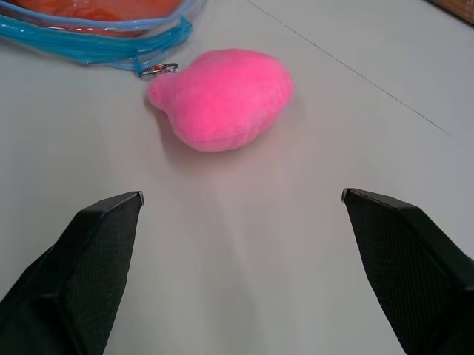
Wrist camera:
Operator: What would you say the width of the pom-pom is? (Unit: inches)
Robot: about 3.6 inches
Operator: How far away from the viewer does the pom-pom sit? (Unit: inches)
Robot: about 7.3 inches
